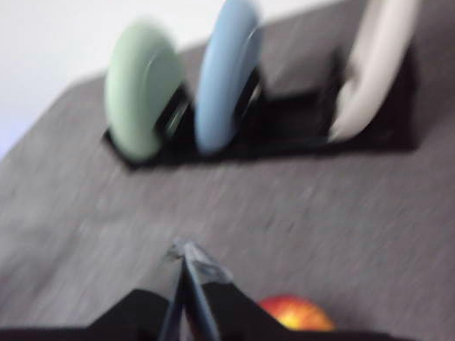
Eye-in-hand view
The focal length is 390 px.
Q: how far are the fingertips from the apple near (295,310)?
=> That's about 6.9 inches.
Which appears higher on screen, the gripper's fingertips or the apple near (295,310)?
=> The gripper's fingertips are higher in the photo.
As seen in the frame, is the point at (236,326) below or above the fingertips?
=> In the frame, the point at (236,326) is below the fingertips.
